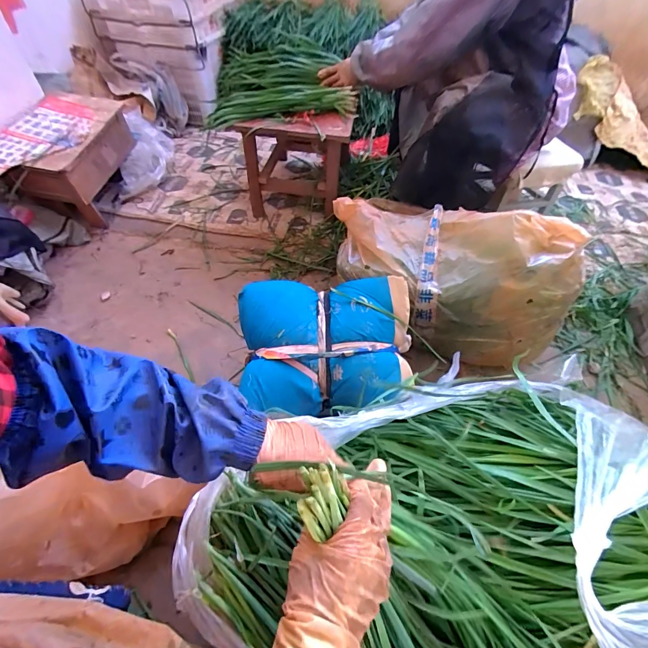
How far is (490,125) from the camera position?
2.880 ft

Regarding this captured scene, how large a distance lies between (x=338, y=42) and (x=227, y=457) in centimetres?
168.6

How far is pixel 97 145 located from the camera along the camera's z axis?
3.459ft

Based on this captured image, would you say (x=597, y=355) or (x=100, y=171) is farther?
(x=100, y=171)

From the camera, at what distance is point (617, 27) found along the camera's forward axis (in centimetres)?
145.0

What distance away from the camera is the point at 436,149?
3.069 feet

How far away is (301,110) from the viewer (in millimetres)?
984

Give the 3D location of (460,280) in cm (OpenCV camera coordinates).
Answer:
(30.6, -9.7, 76.1)

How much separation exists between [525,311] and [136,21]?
1.65m

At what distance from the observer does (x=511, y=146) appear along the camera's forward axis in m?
0.91

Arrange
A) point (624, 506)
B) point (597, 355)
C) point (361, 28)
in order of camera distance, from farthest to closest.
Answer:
point (361, 28)
point (597, 355)
point (624, 506)

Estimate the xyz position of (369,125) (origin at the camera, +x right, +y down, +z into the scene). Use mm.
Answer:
(204, -888, 1517)

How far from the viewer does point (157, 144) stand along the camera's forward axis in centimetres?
126.9

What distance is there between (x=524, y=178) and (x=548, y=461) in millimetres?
946

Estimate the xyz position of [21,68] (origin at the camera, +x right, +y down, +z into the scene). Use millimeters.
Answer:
(-926, -781, 1039)

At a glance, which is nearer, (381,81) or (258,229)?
(381,81)

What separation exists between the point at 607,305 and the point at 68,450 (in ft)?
4.35

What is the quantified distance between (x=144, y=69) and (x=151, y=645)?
1.71m

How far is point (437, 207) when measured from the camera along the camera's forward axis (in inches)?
33.33

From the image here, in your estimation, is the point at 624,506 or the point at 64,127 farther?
the point at 64,127

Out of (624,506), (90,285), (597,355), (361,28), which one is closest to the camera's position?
(624,506)

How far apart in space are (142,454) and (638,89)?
2.35m

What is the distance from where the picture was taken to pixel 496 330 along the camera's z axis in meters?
0.78
